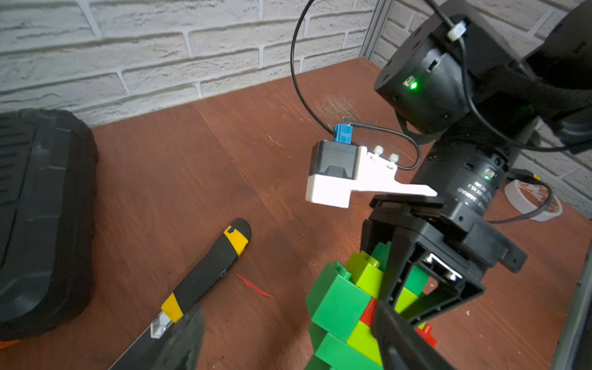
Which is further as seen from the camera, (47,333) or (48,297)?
(47,333)

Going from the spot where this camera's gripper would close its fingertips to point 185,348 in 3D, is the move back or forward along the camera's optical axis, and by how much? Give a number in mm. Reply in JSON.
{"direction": "back", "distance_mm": 19}

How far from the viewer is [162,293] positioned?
261 mm

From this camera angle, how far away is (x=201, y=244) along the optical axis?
0.301 meters

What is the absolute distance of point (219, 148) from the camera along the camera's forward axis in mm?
401

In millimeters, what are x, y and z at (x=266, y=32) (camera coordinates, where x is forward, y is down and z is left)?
(497, -354, 61)

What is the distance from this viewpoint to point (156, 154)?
14.68 inches

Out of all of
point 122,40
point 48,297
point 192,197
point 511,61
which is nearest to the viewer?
point 511,61

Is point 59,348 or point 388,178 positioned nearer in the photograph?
point 388,178

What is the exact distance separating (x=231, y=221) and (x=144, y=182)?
15.8 centimetres

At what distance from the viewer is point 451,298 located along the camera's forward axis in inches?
6.05

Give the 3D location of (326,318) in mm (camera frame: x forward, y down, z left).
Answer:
(160, 92, -27)

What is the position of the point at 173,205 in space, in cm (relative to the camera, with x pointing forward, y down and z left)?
(32.6, 2.1, 18.5)

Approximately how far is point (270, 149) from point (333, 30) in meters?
0.438

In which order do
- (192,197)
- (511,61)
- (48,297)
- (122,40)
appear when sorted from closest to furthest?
(511,61)
(48,297)
(192,197)
(122,40)

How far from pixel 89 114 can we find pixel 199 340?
50.0 centimetres

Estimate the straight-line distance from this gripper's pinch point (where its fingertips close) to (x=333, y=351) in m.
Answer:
0.097

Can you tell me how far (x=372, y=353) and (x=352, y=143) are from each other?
0.159 metres

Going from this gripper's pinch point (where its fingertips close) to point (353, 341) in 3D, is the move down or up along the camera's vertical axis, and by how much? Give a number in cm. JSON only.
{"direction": "down", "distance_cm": 5.8}

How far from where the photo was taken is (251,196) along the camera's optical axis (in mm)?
354

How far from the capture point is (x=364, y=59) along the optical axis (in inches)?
27.65

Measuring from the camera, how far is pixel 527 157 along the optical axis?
1.711 ft

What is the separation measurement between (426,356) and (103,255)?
0.360 m

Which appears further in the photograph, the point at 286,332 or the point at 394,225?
the point at 286,332

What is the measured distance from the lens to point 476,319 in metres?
0.302

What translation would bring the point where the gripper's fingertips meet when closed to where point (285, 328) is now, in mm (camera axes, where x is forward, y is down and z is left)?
(166, 112, 9)

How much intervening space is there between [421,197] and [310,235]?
0.193 meters
